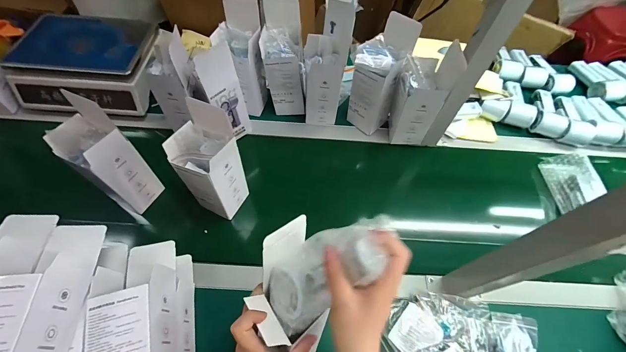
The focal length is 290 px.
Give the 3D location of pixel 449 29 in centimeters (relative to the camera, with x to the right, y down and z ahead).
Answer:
(45.6, -49.1, 97.5)

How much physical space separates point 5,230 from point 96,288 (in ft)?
0.517

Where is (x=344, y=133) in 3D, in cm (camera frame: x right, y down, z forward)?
(8.0, -10.9, 74.0)

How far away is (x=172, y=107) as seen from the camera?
588 millimetres

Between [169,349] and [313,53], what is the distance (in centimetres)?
55.8

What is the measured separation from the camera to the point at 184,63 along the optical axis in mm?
530

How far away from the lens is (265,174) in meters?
0.842

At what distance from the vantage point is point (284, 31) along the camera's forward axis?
1.929ft

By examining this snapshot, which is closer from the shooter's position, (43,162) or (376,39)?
(376,39)

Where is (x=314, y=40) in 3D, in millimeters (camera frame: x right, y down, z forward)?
(2, -267, 578)

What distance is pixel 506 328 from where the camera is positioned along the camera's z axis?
481mm

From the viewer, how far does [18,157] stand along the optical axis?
834mm

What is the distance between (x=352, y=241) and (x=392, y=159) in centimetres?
57.1

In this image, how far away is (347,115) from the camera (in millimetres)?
706

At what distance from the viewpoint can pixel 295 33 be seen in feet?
1.960

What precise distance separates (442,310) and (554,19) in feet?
4.164

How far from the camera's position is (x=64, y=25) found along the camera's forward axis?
646 mm

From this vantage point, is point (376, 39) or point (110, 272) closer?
point (110, 272)

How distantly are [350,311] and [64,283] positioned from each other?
33.9 cm

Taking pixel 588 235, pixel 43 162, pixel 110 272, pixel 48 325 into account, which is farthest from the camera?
pixel 43 162

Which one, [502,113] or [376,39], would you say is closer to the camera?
[376,39]

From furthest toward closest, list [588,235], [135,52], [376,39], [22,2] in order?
[22,2], [135,52], [376,39], [588,235]

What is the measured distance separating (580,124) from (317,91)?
62.5cm
